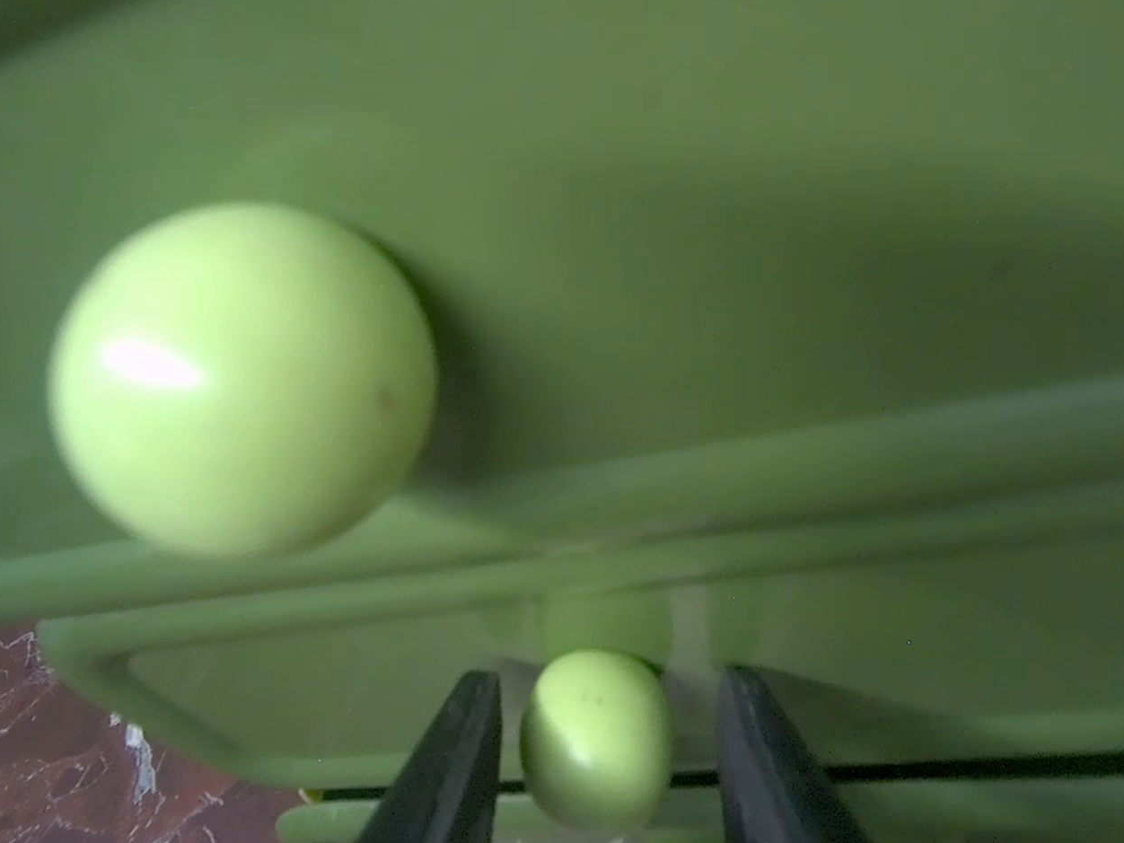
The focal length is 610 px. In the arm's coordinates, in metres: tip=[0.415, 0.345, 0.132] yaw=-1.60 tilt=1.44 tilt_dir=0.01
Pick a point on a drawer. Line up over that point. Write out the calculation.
Drawer: at (1107, 616)
Where the gripper would land: (608, 700)
Gap right in the image ~ 0.067 m
Gap up in the image ~ -0.005 m (measured in the arm's xy plane; from this camera angle, the point appears above the landing spot)
Image right, in the arm's axes = (cos(yaw), sin(yaw)) = (cos(-1.60), sin(-1.60)) = (-0.029, -1.000)
Image up, in the arm's axes = (-sin(yaw), cos(yaw)) = (1.000, -0.029)
Move = gap right * image right + gap up * image up = 0.067 * (-0.029, -1.000) + (-0.005) * (1.000, -0.029) = (-0.007, -0.067) m
New position = tip + move = (0.415, 0.345) + (-0.007, -0.067) = (0.408, 0.278) m
Distance to move = sqrt((-0.007)**2 + (-0.067)**2) = 0.067 m
Lined up before moving (within 0.02 m)? 0.067 >= 0.02, so no
